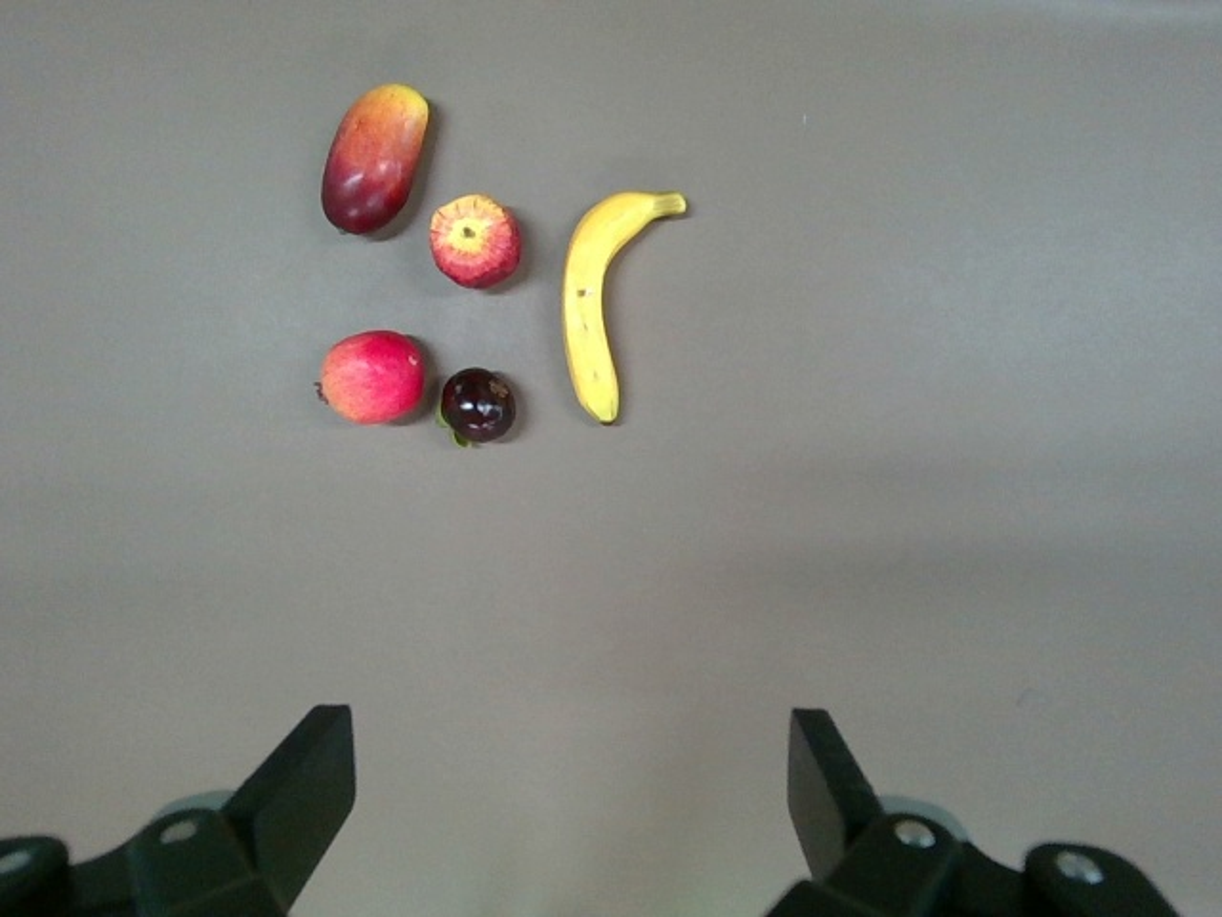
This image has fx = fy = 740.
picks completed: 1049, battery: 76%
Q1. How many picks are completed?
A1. 1049 picks

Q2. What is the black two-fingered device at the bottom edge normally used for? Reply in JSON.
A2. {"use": "gripping and picking up objects"}

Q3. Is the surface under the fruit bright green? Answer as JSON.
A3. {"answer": "No, the surface is grey."}

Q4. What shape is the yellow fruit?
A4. Long and curved

Q5. Estimate the apple at (474,239)'s real width, not how big it looks in the image. In cm, please. Return JSON.
A5. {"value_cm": 6.7}

